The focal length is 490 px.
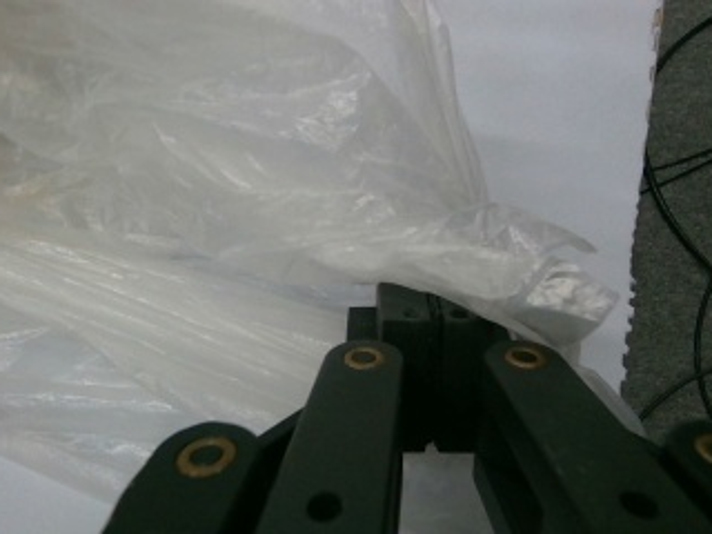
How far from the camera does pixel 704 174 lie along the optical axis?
0.776 m

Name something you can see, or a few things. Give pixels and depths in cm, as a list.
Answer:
- bag (194, 201): 13.6 cm

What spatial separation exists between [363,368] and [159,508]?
3.1cm

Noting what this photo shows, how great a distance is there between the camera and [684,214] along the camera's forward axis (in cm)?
76.9

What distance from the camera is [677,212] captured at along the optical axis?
0.773m

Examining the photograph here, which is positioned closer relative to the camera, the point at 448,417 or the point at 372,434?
the point at 372,434

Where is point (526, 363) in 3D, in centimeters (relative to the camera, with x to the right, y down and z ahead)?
(2.5, 1.4, 7.0)

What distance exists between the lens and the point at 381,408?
0.204ft

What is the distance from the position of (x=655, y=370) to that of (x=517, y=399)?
0.812 m

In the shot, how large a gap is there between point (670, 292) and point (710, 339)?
9.0 cm

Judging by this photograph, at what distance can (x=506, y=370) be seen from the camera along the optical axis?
6.8 cm

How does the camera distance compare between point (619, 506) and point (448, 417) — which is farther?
point (448, 417)

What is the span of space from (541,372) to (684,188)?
0.900 meters

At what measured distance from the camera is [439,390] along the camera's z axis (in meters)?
0.079

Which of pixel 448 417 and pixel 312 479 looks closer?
pixel 312 479

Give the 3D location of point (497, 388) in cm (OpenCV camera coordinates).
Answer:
(2.0, 1.7, 6.6)

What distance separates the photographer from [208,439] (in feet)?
0.197

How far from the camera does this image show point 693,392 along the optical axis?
0.702m
